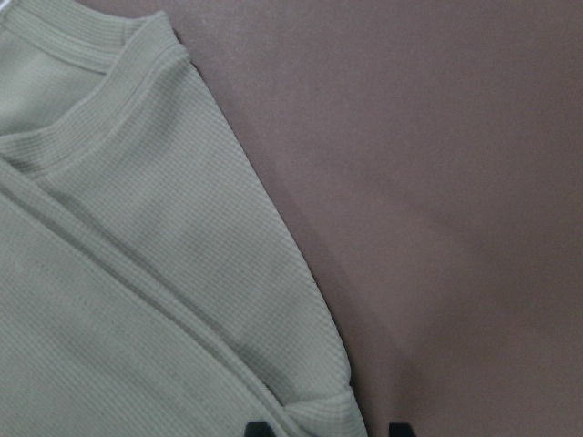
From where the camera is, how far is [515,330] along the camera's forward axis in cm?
15.7

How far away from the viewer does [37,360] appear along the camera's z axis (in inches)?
6.92

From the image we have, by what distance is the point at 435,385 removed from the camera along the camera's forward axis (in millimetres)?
159

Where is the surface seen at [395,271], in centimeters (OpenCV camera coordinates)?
(4.0, 2.1, 16.5)

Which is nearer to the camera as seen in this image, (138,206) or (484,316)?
(484,316)

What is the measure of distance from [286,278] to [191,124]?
76 millimetres

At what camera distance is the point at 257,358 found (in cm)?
16.6

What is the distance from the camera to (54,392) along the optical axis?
0.17 m

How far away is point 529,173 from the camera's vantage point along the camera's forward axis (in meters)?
0.16

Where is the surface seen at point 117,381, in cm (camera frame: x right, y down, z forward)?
(-7.1, 6.7, 17.0)

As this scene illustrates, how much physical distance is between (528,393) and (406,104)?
0.12 metres

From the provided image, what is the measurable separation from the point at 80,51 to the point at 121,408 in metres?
0.16

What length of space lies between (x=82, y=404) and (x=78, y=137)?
0.371 ft

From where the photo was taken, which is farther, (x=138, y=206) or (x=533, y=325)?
(x=138, y=206)

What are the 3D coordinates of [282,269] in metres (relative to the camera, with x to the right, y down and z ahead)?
(-0.004, 0.021, 0.168)

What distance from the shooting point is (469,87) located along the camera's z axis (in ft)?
0.55

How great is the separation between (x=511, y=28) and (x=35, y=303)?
228 millimetres

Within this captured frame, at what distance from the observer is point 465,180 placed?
0.17 metres

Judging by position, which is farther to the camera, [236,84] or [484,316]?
[236,84]

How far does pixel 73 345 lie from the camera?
0.573 feet

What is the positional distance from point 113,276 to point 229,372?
63 millimetres
